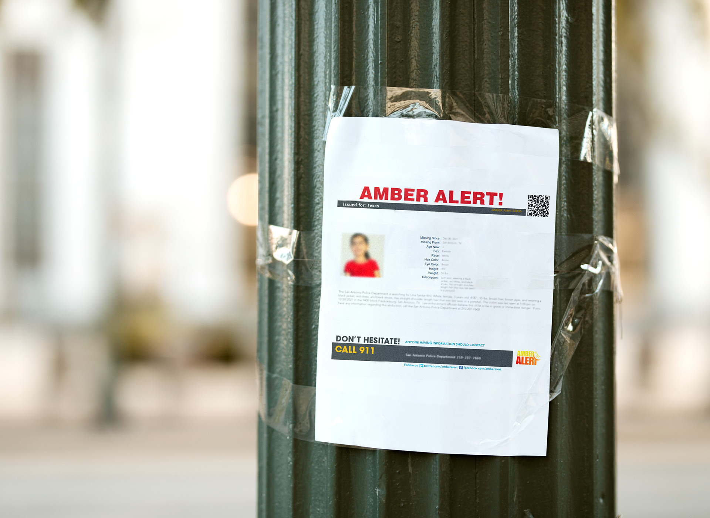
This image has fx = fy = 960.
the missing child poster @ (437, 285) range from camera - 81.9 centimeters
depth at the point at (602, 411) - 86.9 centimeters
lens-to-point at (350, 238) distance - 82.3 centimeters
